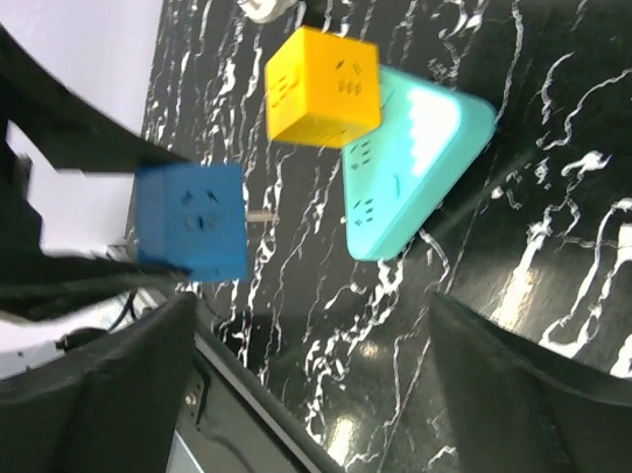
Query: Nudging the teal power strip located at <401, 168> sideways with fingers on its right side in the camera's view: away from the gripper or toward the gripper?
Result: toward the gripper
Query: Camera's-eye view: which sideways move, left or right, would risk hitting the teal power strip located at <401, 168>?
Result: right
